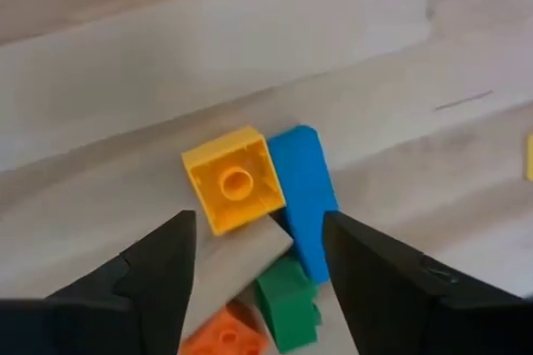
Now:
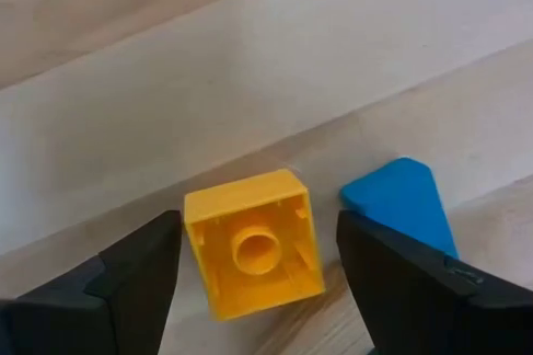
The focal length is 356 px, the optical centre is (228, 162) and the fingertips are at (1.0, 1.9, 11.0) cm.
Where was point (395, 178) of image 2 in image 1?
[297, 140]
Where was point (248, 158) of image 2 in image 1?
[197, 113]
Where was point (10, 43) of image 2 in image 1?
[21, 8]
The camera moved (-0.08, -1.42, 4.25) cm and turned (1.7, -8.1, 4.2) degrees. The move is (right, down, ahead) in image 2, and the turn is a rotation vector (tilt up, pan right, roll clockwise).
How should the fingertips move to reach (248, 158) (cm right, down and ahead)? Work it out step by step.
In image 1: (197, 113)
Lens distortion: small
Corrected for the turn = (197, 113) rotated by (-1.7, 8.1, -4.2) degrees = (244, 124)
Shift in y = 124 - 158 = -34 px
Pixels from centre = 124 - 162 = -38 px
Depth = (focal length * move down - pixels from centre * move ahead) / shift = (356 * (-1.42) - (-38) * 4.25) / (-34) = (-505.52 - (-161.5)) / (-34) = -344.02 / (-34) = 10.1 cm
Right of the camera = (x - centre x) * depth / focal length = (248 - 228) * 10.1 / 356 = 0.6 cm
Down from the camera = (y - centre y) * depth / focal length = (158 - 162) * 10.1 / 356 = -0.1 cm
Offset = (right, down, depth) - fingertips = (0.6, -0.1, 10.1) - (1.0, 1.9, 11.0) = (-0.4, -2.0, -0.9) cm
Between the fingers? no
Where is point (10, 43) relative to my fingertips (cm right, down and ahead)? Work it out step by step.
In image 1: (21, 8)
Lens distortion: small
Corrected for the turn = (21, 8) rotated by (-1.7, 8.1, -4.2) degrees = (76, 43)
Shift in x = 76 - 10 = 66 px
Pixels from centre = 76 - 228 = -152 px
Depth = (focal length * move right - pixels from centre * move ahead) / shift = (356 * (-0.08) - (-152) * 4.25) / 66 = (-28.48 - (-646)) / 66 = 617.52 / 66 = 9.4 cm
Right of the camera = (x - centre x) * depth / focal length = (10 - 228) * 9.4 / 356 = -5.8 cm
Down from the camera = (y - centre y) * depth / focal length = (43 - 162) * 9.4 / 356 = -3.1 cm
Offset = (right, down, depth) - fingertips = (-5.8, -3.1, 9.4) - (1.0, 1.9, 11.0) = (-6.8, -5.0, -1.6) cm
Between the fingers? no
